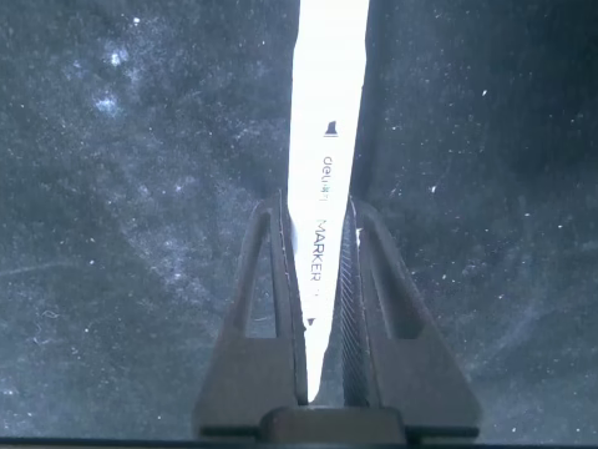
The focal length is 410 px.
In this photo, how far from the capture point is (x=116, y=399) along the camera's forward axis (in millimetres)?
158

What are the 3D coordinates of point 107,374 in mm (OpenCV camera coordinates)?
(-73, 57, 150)

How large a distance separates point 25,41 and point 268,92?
5.6 cm

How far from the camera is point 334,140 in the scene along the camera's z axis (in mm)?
102

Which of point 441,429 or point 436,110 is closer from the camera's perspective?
point 441,429

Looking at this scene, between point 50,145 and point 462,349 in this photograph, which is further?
point 462,349

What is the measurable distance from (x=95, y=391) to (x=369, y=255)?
0.411ft

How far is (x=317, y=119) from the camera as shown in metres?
0.099

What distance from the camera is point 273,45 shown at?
0.296 feet

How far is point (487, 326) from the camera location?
0.135 metres

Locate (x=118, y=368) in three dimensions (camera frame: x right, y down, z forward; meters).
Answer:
(-0.067, 0.054, 0.148)

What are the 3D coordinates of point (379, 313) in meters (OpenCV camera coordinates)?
(0.018, 0.020, 0.092)

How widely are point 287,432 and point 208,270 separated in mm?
69

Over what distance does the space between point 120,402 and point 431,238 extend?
5.33 inches

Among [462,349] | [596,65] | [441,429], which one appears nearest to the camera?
[441,429]

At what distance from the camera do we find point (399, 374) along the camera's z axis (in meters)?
0.079

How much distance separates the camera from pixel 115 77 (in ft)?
0.306

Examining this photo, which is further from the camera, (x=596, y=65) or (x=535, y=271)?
(x=535, y=271)

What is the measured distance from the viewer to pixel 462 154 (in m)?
0.104

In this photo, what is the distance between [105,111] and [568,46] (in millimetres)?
107

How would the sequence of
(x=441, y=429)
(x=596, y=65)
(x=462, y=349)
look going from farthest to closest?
(x=462, y=349) → (x=596, y=65) → (x=441, y=429)

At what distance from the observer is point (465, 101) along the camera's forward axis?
9.7 centimetres

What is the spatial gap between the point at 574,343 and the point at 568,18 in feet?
0.343
